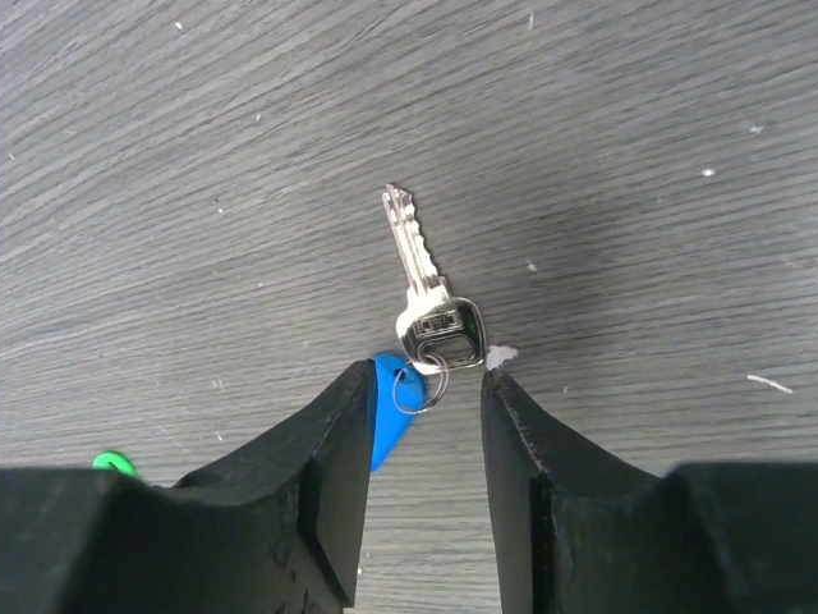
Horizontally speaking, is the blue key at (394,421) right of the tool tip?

No

